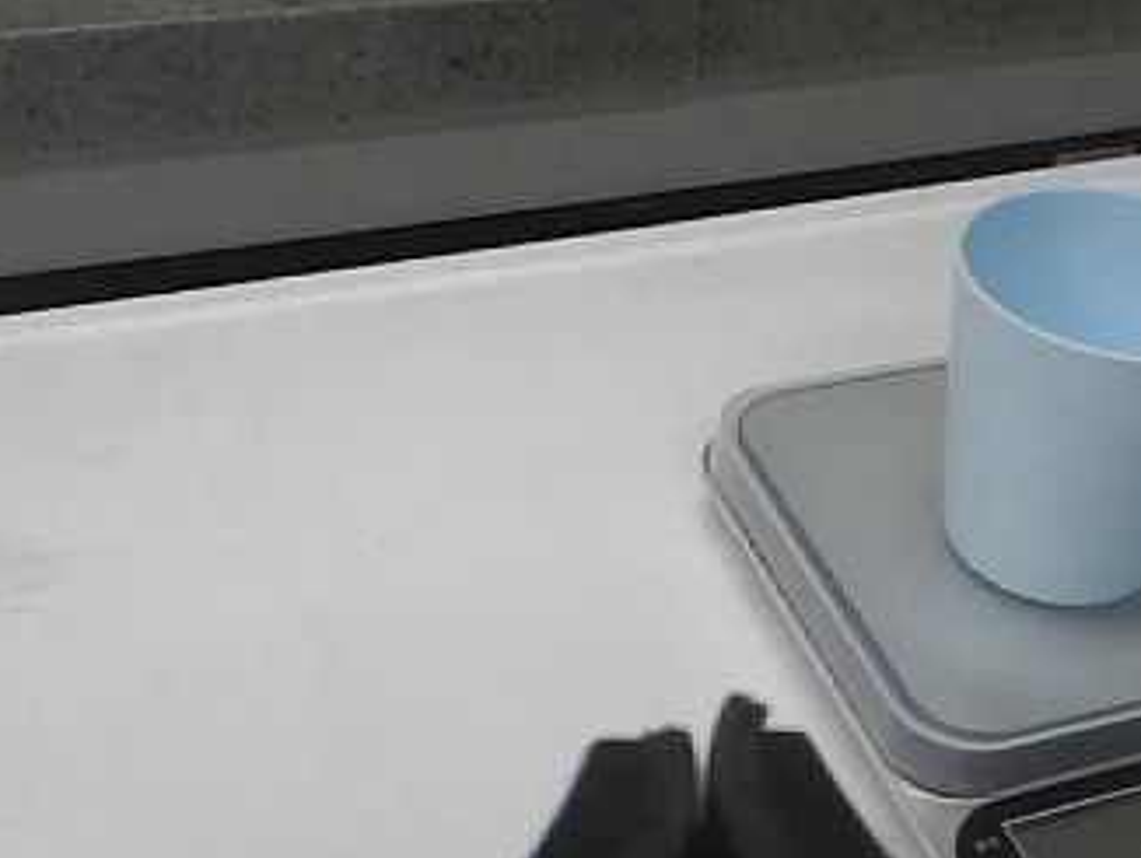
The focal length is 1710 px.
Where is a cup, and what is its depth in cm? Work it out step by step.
Position in the image: (1118, 320)
Edges: (1093, 603), (1127, 195)
Span in the image = √((1127 − 1093)² + (603 − 195)²) = 409 px
Real span ≈ 10.0 cm
Depth = focal length × real span / span in the image = 1710 × 10.0 / 409 = 41.8 cm
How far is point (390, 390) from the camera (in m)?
0.541
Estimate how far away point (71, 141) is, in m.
0.527
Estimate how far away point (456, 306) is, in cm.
58.3
